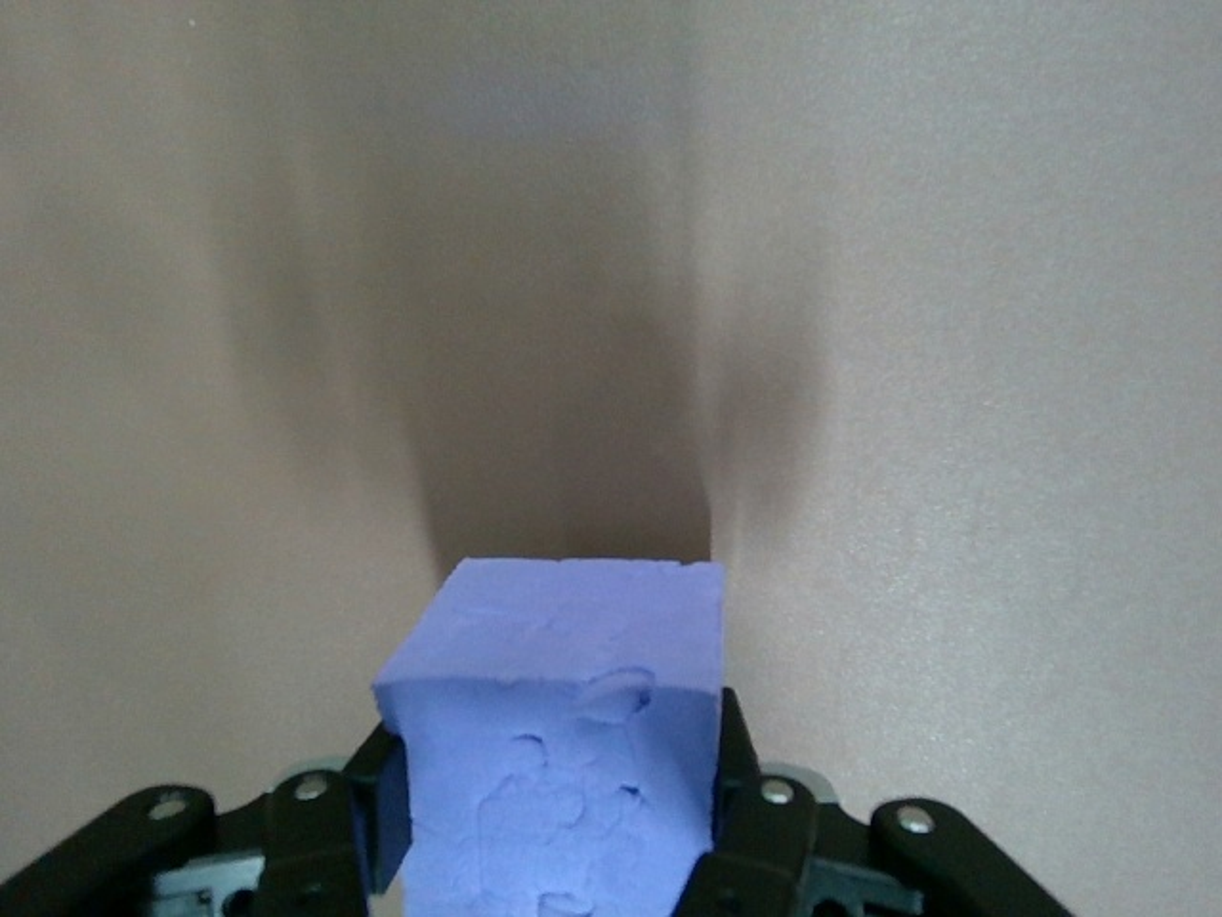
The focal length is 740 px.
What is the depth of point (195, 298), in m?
0.192
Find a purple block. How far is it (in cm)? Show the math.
Location: (548, 696)
Edges: (403, 738), (716, 738)
Size in the image = 716 - 403 = 313 px
True size ~ 5.4 cm
Distance = focal length * true size / size in the image = 740 * 5.4 / 313 = 12.8 cm
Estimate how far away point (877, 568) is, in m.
0.178
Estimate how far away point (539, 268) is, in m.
0.174
